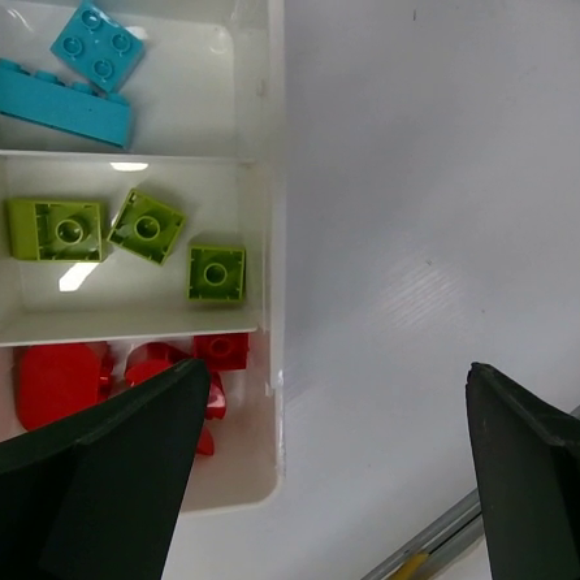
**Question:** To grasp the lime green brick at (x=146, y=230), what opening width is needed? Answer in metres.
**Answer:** 0.032 metres.

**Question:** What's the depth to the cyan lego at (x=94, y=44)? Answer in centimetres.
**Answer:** 25.2 centimetres.

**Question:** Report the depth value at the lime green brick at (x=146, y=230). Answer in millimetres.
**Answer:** 282 millimetres.

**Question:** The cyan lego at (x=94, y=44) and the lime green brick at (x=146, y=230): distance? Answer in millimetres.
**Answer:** 94 millimetres.

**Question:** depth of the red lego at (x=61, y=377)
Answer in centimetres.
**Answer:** 27.2 centimetres.

